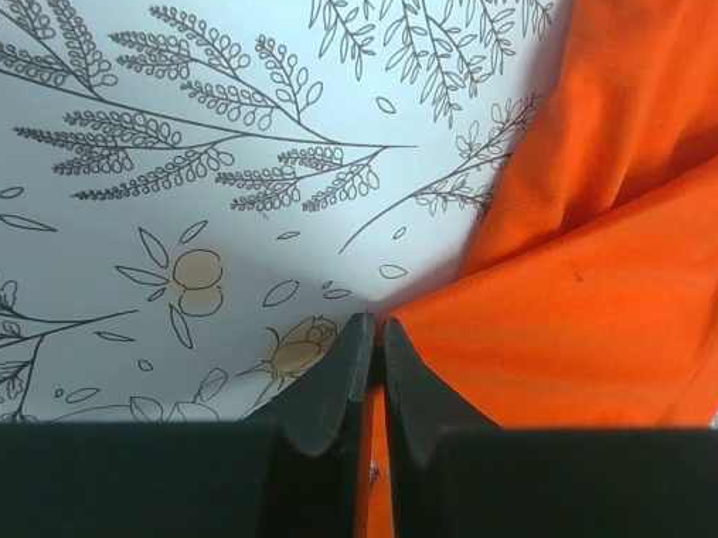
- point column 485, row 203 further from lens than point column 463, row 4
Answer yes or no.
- Yes
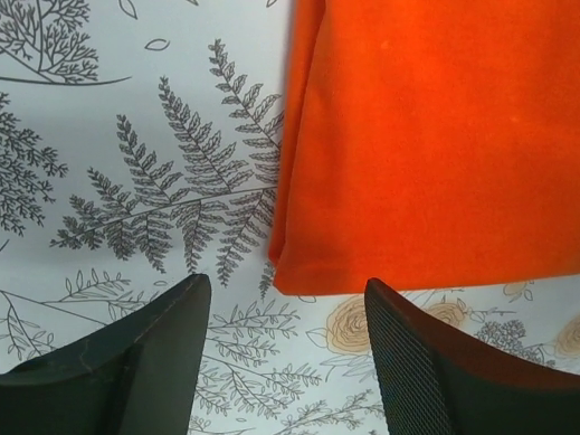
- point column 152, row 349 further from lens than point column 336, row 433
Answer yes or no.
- No
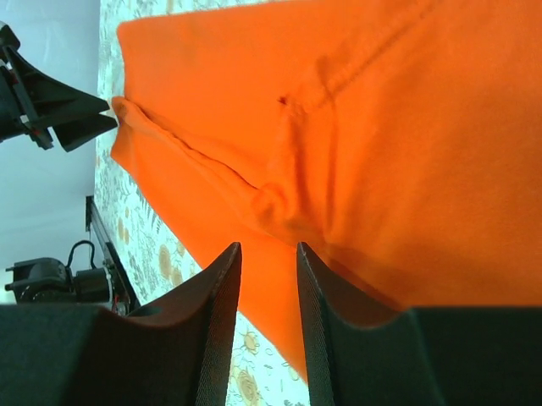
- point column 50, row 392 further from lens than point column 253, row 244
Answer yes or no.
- No
